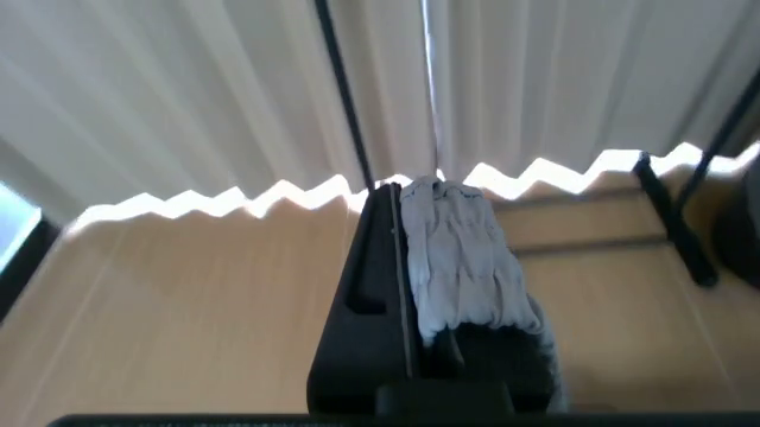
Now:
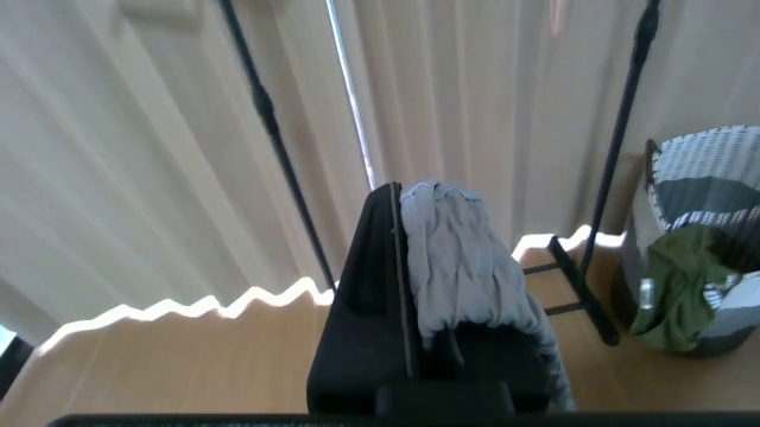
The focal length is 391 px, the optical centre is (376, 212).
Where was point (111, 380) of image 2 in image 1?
[133, 268]
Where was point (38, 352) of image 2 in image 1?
[65, 234]
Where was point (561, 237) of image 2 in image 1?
[653, 157]
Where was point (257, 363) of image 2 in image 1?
[281, 266]
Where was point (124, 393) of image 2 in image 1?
[145, 282]
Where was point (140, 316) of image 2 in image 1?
[162, 207]
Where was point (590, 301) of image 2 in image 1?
[683, 235]
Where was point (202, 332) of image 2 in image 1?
[226, 228]
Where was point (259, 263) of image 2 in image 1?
[290, 159]
